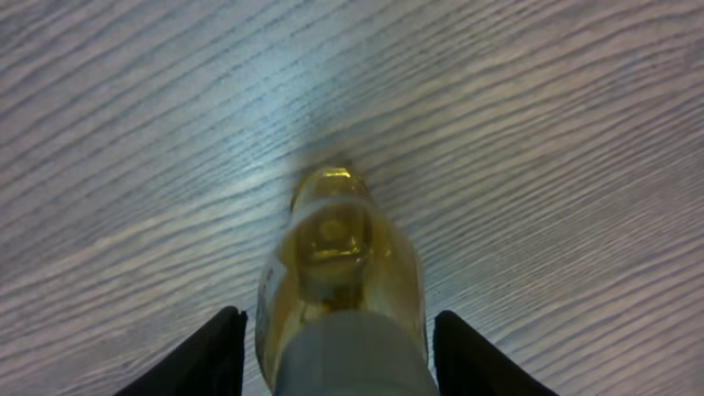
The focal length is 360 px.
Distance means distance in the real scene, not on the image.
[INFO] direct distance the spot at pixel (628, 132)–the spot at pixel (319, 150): 0.19 meters
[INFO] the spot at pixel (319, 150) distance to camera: 0.20 meters
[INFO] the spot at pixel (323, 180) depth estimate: 0.19 meters
